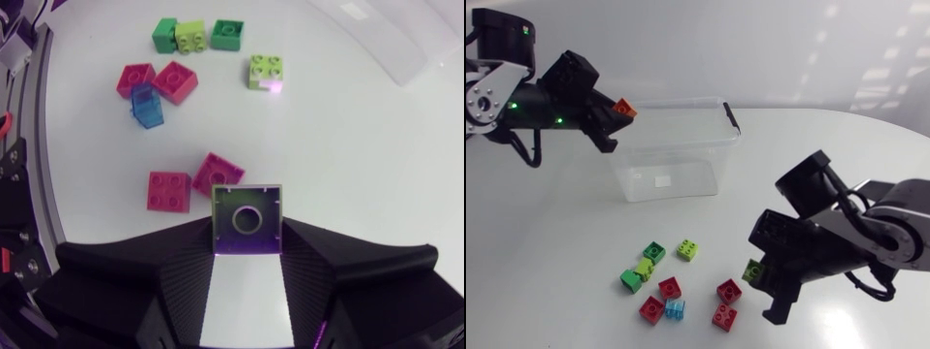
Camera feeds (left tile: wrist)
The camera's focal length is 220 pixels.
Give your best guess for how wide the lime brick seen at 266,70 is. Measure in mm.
The lime brick seen at 266,70: about 32 millimetres.

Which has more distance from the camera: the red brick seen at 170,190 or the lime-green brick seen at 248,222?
The red brick is deeper.

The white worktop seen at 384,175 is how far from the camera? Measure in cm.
19.4 centimetres or so.

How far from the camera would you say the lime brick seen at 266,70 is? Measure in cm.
I'd say 19.3 centimetres.

